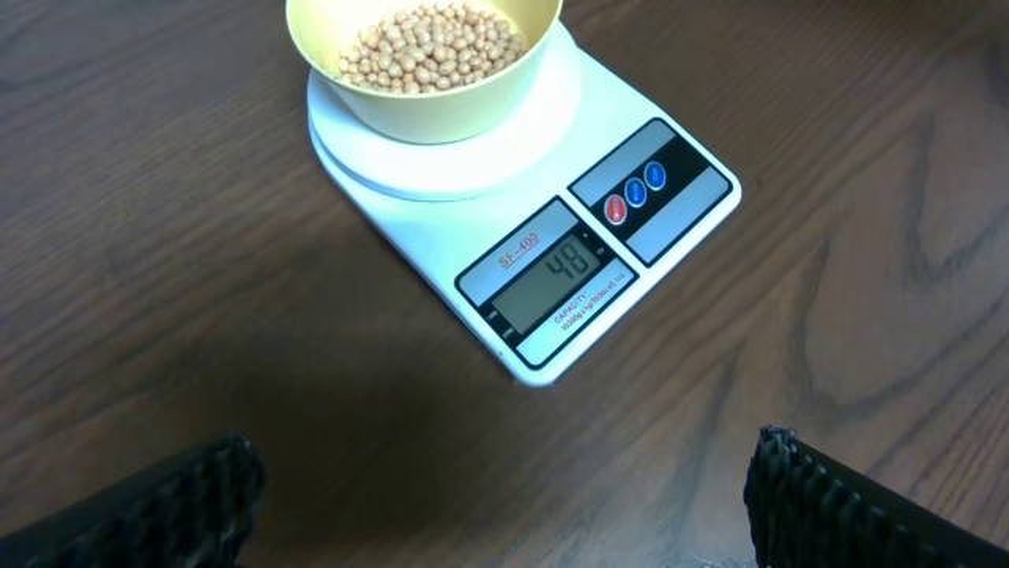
### Across, is the display bigger than 0.98 cm?
yes

### Give me the longest visible dimension of the display. (in cm)
5 cm

### Give me the depth of the bowl. (in cm)
21 cm

### Say how far the bowl near (443, 117) is from the scale near (547, 213). (in cm)
7 cm

